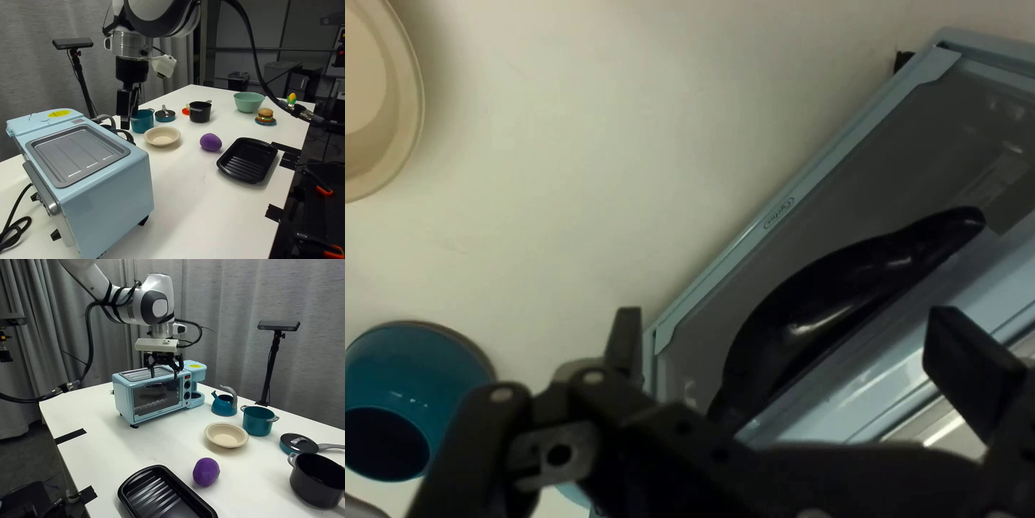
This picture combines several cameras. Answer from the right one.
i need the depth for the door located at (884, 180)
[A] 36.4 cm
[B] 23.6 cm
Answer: [A] 36.4 cm
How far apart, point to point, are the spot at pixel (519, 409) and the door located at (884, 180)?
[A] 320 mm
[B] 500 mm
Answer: [A] 320 mm
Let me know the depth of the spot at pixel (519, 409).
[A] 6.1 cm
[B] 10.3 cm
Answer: [B] 10.3 cm
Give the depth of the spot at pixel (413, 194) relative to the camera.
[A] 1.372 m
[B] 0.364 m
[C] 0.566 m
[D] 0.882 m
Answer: [B] 0.364 m
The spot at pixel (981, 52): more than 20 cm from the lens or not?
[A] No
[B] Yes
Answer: [B] Yes
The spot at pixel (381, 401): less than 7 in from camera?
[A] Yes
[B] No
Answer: [B] No
